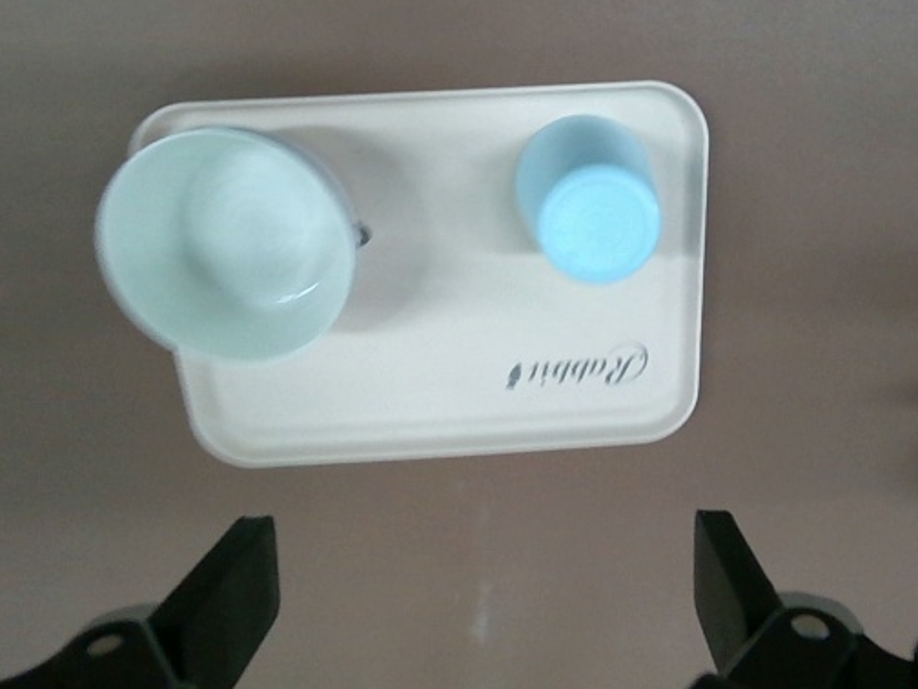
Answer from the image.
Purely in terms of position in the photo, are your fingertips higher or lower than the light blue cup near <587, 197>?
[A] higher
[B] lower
B

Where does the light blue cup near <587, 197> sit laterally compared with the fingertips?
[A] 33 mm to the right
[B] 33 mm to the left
A

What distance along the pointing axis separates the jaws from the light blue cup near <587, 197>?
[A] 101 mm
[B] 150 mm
B

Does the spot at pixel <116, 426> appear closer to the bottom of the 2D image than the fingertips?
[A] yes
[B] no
B

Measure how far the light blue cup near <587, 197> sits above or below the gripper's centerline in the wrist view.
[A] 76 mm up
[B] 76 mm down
A

